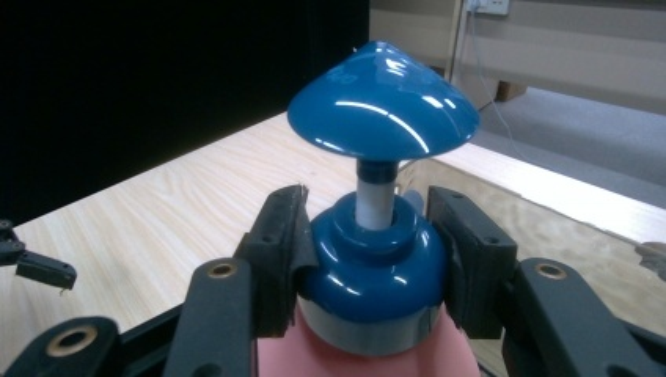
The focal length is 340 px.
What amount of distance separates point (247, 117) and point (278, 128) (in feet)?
2.815

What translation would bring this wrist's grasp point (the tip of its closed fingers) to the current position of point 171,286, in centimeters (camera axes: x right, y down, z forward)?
(-16.3, 8.8, 21.3)

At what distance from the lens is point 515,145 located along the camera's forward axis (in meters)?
1.827

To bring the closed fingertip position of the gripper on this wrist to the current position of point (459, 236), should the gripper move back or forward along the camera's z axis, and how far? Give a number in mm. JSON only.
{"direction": "back", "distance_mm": 33}

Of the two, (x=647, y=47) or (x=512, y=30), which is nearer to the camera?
(x=647, y=47)

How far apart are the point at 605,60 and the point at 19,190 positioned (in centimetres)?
194.4

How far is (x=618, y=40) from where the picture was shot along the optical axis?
49.13 inches

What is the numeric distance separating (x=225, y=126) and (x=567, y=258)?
4.013ft

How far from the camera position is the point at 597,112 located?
2.066 metres

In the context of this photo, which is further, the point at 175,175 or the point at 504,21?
the point at 504,21

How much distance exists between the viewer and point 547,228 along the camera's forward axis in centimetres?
28.1

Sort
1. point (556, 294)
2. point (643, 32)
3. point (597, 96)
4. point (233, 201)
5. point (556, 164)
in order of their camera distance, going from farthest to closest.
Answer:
point (556, 164), point (597, 96), point (643, 32), point (233, 201), point (556, 294)

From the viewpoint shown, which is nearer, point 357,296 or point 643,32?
point 357,296

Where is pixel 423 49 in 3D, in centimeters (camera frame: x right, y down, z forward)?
(47.7, -72.9, 178.7)

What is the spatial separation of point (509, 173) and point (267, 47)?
1.144 metres

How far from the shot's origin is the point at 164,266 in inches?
13.65

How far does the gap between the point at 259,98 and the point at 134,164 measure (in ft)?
1.809

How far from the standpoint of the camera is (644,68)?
123.8 cm

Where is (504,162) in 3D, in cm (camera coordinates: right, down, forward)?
(23.5, -3.5, 46.3)

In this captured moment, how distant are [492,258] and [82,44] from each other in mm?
1065

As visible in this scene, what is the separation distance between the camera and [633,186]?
1502 millimetres

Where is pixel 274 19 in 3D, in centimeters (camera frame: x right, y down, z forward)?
(-22.4, -64.7, 130.5)

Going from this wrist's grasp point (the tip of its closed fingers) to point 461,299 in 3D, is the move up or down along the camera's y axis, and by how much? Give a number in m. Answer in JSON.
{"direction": "down", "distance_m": 0.018}

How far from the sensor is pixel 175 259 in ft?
1.156

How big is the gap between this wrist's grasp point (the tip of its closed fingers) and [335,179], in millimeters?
334

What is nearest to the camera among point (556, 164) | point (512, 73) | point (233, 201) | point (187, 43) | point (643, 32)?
point (233, 201)

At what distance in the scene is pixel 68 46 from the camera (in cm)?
81.0
